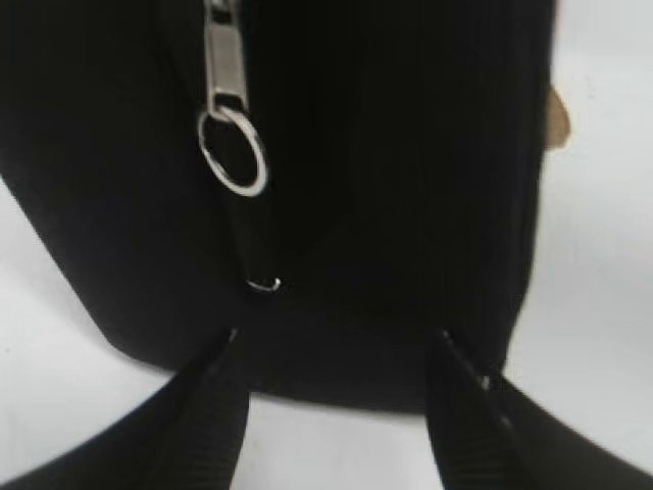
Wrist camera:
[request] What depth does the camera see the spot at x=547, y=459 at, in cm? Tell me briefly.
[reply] About 6.9 centimeters from the camera.
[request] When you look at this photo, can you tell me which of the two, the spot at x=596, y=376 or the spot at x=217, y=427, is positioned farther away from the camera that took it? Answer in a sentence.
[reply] That's the spot at x=596, y=376.
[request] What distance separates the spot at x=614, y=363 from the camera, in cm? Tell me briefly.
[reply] Maybe 14.2 centimeters.
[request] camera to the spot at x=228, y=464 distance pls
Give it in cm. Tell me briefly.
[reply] Looks like 10.2 centimeters.
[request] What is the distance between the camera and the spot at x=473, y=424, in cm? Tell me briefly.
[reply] Close to 8.5 centimeters.
